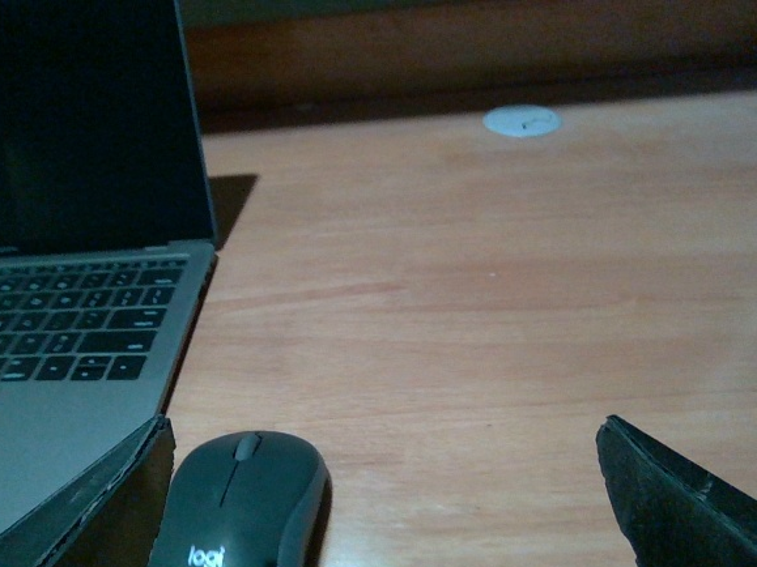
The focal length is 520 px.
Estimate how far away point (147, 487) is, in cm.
8.8
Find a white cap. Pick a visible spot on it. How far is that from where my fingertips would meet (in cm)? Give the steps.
Where the fingertips would meet: pixel (379, 436), depth ≈ 10.0 cm
White cap: pixel (522, 122), depth ≈ 48.7 cm
Forward = object depth - fingertip depth = 48.7 - 10.0 = 38.7 cm
Right of the fingertips ≈ 16.4 cm
Down from the fingertips ≈ -20.8 cm
Total distance = √(forward² + right² + down²) = √(38.7² + 16.4² + (-20.8)²) = 46.9 cm
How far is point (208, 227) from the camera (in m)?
0.36
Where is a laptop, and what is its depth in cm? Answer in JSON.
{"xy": [38, 261], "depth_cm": 35.8}
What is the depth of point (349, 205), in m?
0.40
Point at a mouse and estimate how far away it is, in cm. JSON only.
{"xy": [233, 533], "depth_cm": 16.5}
